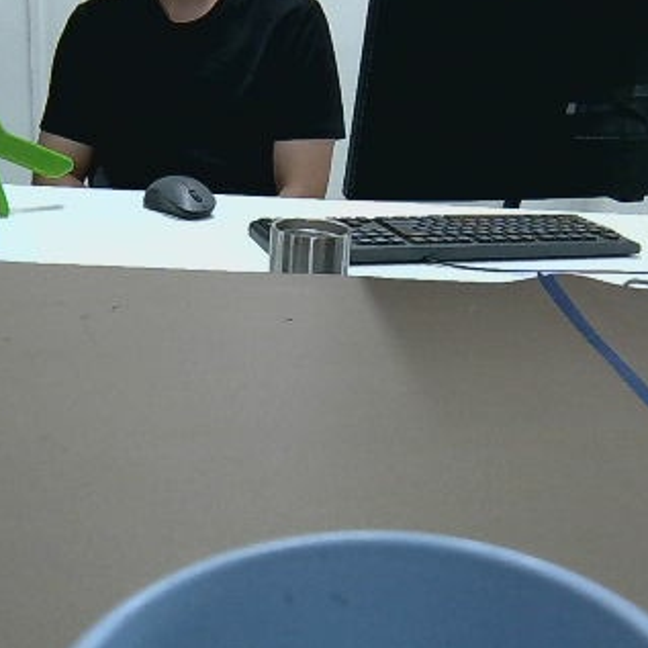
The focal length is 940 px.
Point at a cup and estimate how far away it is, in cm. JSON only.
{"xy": [305, 244], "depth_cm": 65.2}
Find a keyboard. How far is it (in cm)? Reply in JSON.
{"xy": [524, 234], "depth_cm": 111.3}
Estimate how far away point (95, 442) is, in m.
0.392
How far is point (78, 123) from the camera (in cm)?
153.6
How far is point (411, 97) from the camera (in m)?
0.660
